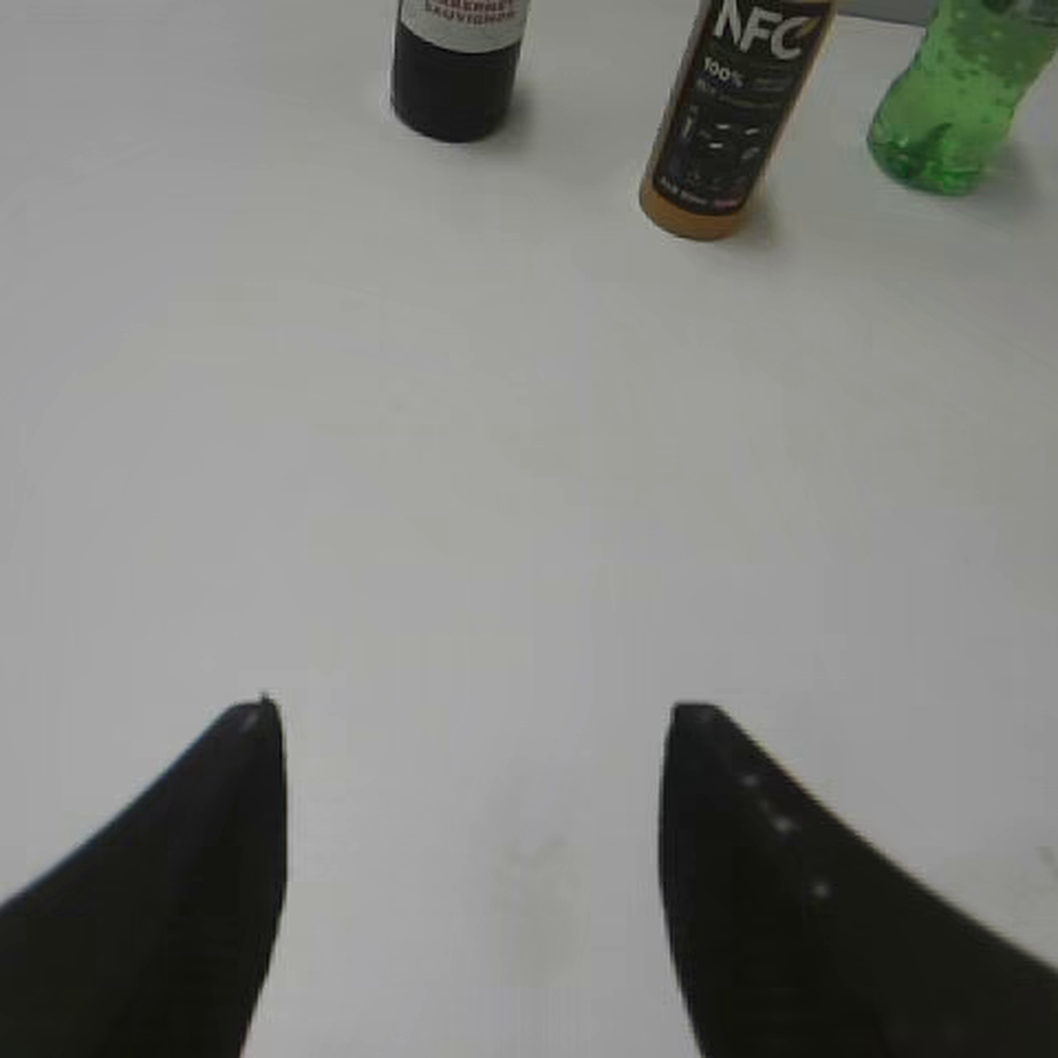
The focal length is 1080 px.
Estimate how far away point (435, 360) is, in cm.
45.5
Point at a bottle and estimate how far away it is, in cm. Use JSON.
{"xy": [750, 54], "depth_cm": 43.9}
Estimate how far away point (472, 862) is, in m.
0.330
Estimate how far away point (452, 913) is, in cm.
32.1
